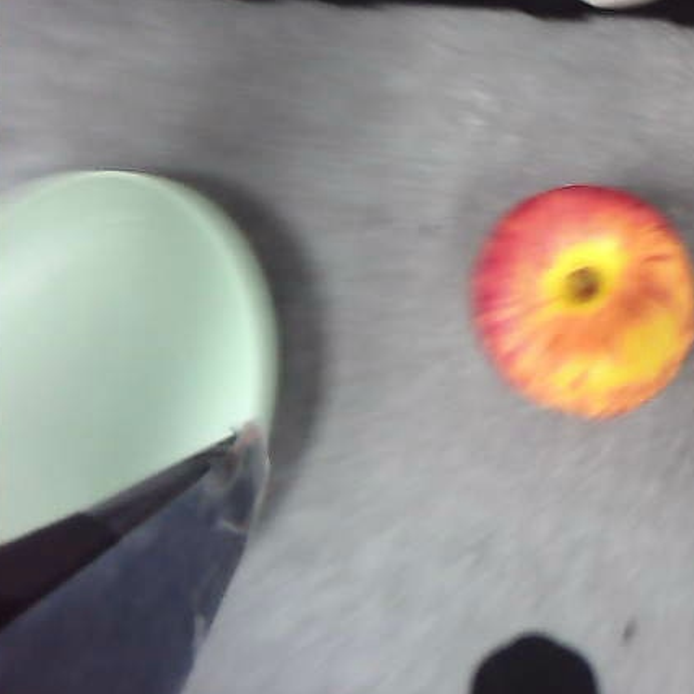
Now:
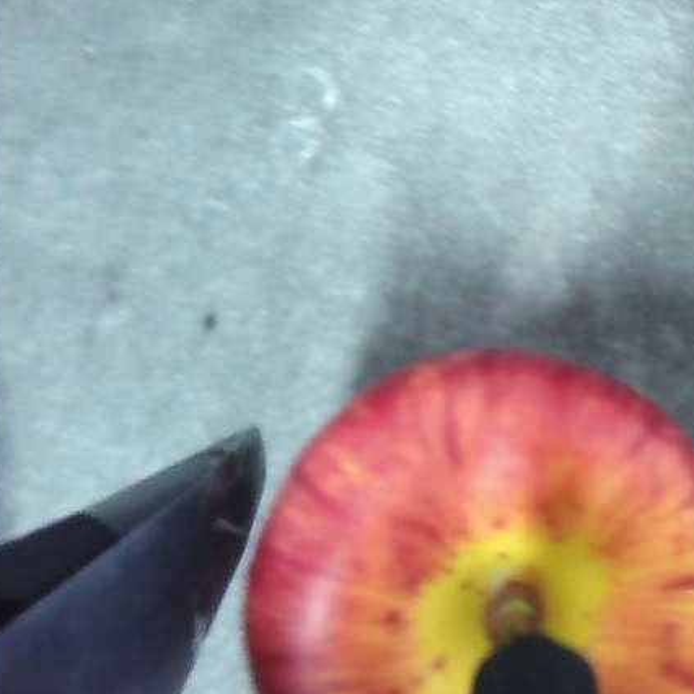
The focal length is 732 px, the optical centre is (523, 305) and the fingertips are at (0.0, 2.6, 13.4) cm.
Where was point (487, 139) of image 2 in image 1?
[576, 119]
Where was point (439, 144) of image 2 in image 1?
[550, 125]
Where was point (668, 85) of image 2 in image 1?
[673, 79]
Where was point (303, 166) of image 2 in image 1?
[477, 144]
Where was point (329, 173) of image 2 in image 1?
[492, 146]
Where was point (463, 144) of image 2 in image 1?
[563, 123]
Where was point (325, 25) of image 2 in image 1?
[483, 69]
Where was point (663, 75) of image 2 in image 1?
[670, 74]
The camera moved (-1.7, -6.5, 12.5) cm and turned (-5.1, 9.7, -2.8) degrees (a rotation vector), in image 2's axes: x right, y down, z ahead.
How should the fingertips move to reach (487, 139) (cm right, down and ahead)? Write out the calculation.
Same point in image 1: (576, 119)
Lens distortion: small
With the camera's turn undone = (576, 119) rotated by (5.1, -9.7, 2.8) degrees = (462, 47)
Disparity in y = 47 − 139 = -92 px
Pixels from centre = 47 − 305 = -258 px
Depth = (focal length × move down − pixels from centre × move ahead) ÷ disparity = (732 × (-6.5) − (-258) × 12.5) ÷ (-92) = (-4758 − (-3225)) ÷ (-92) = -1533 ÷ (-92) = 16.7 cm
Right of the camera = (x − centre x) × depth ÷ focal length = (487 − 523) × 16.7 ÷ 732 = -0.8 cm
Down from the camera = (y − centre y) × depth ÷ focal length = (139 − 305) × 16.7 ÷ 732 = -3.8 cm
From the fingertips = (right, down, depth) − fingertips = (-0.8, -3.8, 16.7) − (0.0, 2.6, 13.4) = (-0.8, -6.4, 3.3) cm
Between the fingers? no
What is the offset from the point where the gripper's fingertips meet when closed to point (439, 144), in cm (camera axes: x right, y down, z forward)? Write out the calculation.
Same point in image 1: (550, 125)
Lens distortion: small
With the camera's turn undone = (550, 125) rotated by (5.1, -9.7, 2.8) degrees = (435, 51)
Disparity in y = 51 − 144 = -93 px
Pixels from centre = 51 − 305 = -254 px
Depth = (focal length × move down − pixels from centre × move ahead) ÷ disparity = (732 × (-6.5) − (-254) × 12.5) ÷ (-93) = (-4758 − (-3175)) ÷ (-93) = -1583 ÷ (-93) = 17.0 cm
Right of the camera = (x − centre x) × depth ÷ focal length = (439 − 523) × 17.0 ÷ 732 = -2.0 cm
Down from the camera = (y − centre y) × depth ÷ focal length = (144 − 305) × 17.0 ÷ 732 = -3.7 cm
From the fingertips = (right, down, depth) − fingertips = (-2.0, -3.7, 17.0) − (0.0, 2.6, 13.4) = (-2.0, -6.3, 3.6) cm
Between the fingers? no
